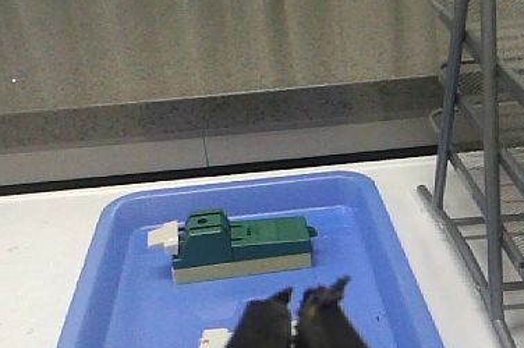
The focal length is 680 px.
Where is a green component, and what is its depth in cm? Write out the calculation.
Position in the image: (271, 244)
Edges: (179, 247), (315, 232)
Apparent size = √((315 - 179)² + (247 - 232)²) = 137 px
Real size ≈ 11.7 cm
Distance = focal length · real size / apparent size = 680 · 11.7 / 137 = 58.1 cm
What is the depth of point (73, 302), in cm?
52.1
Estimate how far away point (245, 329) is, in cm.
10.8
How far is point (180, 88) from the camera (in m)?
0.741
